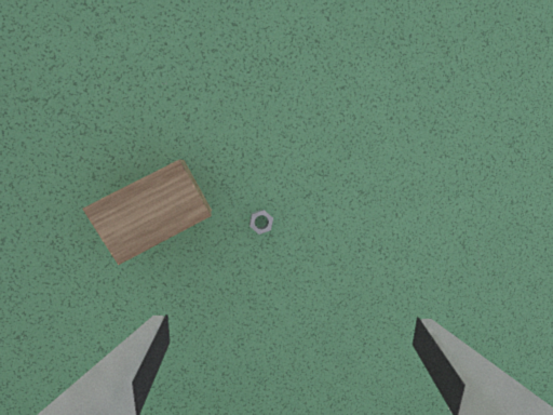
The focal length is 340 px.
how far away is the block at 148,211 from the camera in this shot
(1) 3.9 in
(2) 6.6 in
2

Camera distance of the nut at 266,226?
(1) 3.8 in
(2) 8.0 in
2

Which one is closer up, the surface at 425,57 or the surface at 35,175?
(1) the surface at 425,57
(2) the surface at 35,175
2

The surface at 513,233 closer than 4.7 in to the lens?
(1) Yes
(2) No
2

